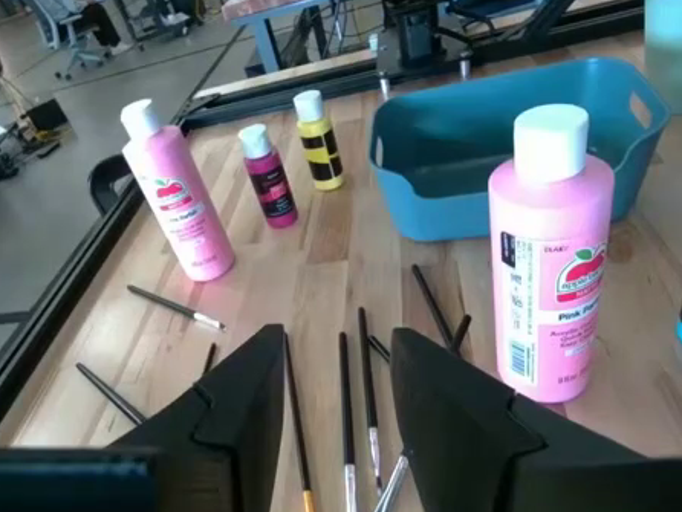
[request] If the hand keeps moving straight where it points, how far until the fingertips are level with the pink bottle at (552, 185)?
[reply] The along-axis distance from the fingertips to the pink bottle at (552, 185) works out to 0.11 m.
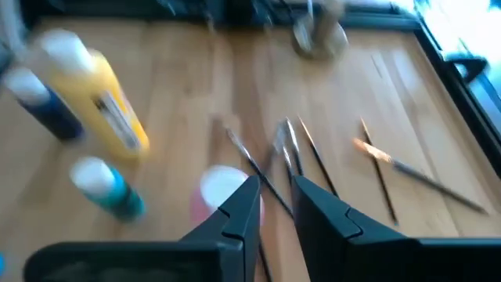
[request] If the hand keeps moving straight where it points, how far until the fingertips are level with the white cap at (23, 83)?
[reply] The along-axis distance from the fingertips to the white cap at (23, 83) works out to 0.17 m.
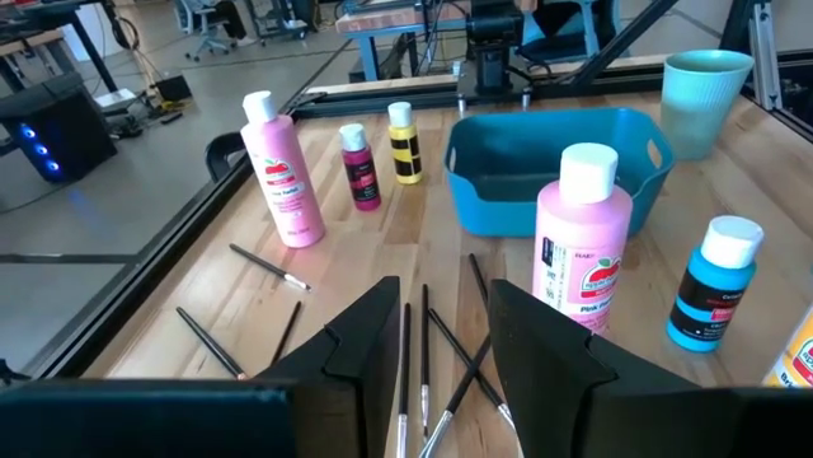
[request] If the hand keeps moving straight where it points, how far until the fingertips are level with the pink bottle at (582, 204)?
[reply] The along-axis distance from the fingertips to the pink bottle at (582, 204) works out to 0.12 m.
